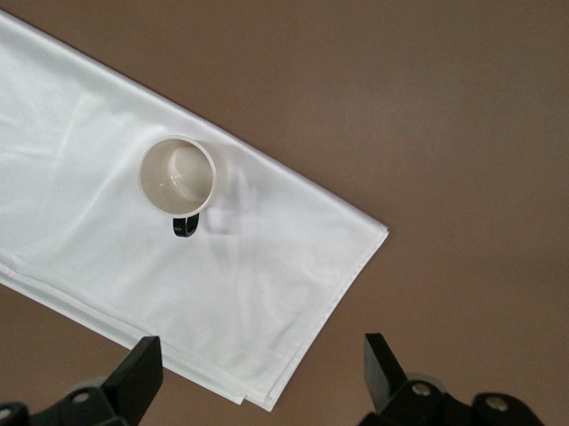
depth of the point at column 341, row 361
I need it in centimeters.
around 52.3 centimeters
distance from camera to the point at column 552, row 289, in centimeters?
around 48.6 centimeters
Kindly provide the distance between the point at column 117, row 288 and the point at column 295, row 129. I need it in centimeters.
around 35.5 centimeters
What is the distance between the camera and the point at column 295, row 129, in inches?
around 18.3 inches
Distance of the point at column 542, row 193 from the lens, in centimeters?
around 46.3 centimeters
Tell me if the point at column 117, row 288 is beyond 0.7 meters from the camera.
nope
